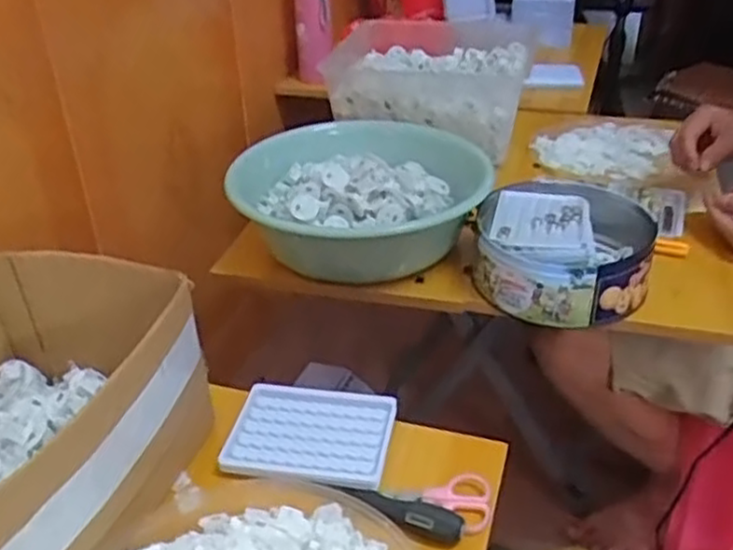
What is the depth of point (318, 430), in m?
0.616
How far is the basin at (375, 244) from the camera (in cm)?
87.3
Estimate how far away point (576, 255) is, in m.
0.775
